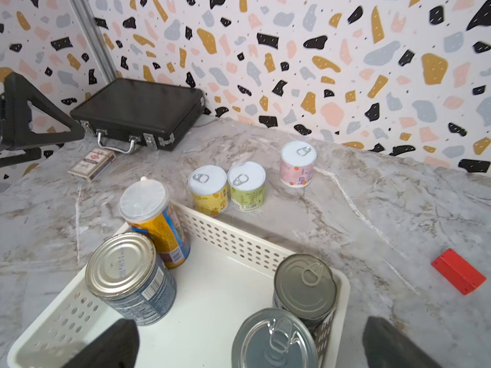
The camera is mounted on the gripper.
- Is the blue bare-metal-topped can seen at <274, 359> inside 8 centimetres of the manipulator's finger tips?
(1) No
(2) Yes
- 1
